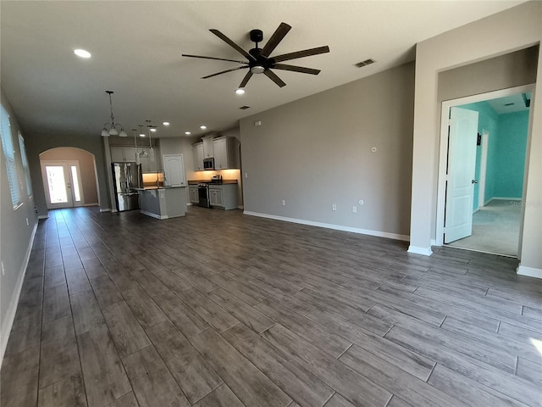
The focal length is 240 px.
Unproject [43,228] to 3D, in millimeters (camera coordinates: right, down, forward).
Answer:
(-6015, 661, 6246)

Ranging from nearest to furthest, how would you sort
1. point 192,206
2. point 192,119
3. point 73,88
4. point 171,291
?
point 171,291 → point 73,88 → point 192,119 → point 192,206

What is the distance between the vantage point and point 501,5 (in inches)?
97.1

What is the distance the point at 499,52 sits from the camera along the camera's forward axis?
8.70 feet

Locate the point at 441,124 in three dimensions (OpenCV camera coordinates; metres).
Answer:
(2.54, -1.18, 3.51)

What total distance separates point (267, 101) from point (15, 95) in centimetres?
472

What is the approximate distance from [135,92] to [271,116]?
119 inches

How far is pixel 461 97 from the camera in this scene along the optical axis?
130 inches

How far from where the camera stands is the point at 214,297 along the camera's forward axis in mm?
2441

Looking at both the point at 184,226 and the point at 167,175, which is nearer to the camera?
the point at 184,226

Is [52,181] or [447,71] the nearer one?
[447,71]

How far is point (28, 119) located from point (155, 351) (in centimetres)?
763

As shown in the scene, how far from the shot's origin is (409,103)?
377 cm

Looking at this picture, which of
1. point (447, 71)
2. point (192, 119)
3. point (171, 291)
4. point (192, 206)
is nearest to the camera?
point (171, 291)

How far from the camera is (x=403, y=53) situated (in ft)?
11.1

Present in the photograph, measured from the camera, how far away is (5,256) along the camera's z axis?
7.60 ft

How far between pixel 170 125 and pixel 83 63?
4.20 m

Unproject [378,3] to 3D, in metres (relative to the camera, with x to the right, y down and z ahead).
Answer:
(1.07, -1.98, 2.35)

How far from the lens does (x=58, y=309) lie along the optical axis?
2.32m

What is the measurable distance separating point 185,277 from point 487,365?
2812 millimetres

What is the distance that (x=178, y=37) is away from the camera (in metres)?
2.78

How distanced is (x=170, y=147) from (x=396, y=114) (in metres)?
8.67

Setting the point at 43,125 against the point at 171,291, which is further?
the point at 43,125
